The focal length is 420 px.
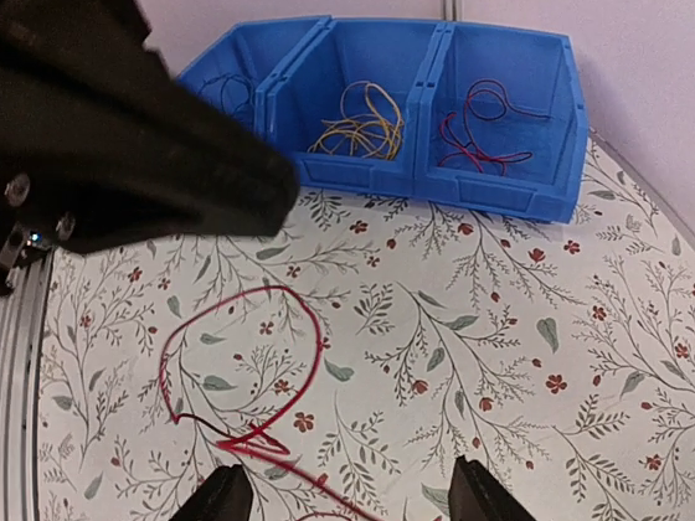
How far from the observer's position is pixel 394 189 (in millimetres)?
400

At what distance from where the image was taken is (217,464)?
294 mm

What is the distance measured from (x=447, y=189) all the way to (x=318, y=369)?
0.197m

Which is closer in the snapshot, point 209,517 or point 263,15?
point 209,517

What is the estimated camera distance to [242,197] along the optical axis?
78mm

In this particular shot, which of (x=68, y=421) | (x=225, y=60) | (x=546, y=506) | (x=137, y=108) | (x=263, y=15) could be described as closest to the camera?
(x=137, y=108)

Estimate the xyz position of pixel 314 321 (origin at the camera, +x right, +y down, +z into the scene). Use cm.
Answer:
(-2.8, 5.3, 36.2)

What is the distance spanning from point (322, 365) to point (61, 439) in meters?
0.267

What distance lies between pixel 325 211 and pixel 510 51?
30.3 centimetres

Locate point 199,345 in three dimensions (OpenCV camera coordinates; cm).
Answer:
(-13.4, 7.7, 36.2)

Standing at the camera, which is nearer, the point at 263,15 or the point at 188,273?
the point at 188,273

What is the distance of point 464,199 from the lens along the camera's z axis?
383 mm

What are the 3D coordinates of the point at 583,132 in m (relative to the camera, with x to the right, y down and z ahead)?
(0.201, -0.110, 0.310)

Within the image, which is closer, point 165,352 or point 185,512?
point 185,512

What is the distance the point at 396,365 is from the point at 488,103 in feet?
1.219

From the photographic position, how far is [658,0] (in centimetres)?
30.1

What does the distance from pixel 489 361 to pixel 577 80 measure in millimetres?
288

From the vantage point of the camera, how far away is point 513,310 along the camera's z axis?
341mm

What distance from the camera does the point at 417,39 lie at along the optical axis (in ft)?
1.525

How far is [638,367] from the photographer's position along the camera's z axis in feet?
0.948

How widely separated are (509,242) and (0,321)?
1.992 ft

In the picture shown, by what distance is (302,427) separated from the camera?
306mm

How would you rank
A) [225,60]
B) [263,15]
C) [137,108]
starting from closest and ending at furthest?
[137,108]
[225,60]
[263,15]
